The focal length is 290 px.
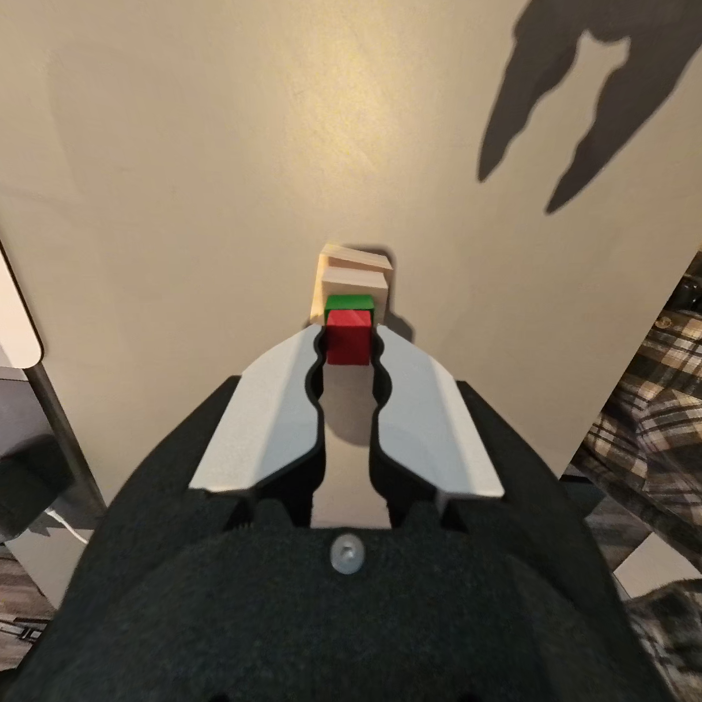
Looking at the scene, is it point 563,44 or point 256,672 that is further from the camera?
point 563,44

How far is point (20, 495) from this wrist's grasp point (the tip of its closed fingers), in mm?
468

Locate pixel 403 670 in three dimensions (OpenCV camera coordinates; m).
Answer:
(0.007, 0.042, 0.038)

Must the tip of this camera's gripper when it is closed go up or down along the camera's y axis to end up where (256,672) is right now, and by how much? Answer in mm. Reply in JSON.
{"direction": "down", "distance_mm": 51}

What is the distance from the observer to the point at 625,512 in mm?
1632

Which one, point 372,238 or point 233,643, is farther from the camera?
point 372,238

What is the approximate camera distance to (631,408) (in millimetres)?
309

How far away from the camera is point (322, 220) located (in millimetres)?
232

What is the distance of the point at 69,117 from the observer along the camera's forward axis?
0.202 meters

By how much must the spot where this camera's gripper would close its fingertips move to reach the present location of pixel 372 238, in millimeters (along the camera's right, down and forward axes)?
(18, -81, 94)

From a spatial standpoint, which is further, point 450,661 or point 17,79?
point 17,79

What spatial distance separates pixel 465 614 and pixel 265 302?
0.830ft

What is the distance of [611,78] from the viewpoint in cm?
19.1

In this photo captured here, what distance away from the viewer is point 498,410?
12.49 inches

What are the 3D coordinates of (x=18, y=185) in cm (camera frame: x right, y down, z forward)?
(-25.0, -12.5, 22.1)

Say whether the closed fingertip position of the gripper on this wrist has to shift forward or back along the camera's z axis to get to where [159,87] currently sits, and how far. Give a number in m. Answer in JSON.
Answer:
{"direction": "forward", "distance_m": 0.051}

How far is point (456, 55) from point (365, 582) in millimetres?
271

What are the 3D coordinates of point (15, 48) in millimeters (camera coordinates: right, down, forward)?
(-212, -192, 186)

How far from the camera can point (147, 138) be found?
0.682 ft

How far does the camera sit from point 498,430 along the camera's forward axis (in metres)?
0.078

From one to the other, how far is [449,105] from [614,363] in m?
0.276

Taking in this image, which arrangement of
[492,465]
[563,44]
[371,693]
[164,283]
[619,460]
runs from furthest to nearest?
[619,460]
[164,283]
[563,44]
[492,465]
[371,693]

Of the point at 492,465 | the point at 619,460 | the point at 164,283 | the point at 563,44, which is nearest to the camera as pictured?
the point at 492,465

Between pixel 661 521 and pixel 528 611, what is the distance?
1.320ft

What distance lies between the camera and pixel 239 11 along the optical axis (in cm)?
17.8

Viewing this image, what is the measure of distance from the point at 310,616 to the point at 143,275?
0.291 m

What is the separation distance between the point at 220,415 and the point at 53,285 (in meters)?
0.295
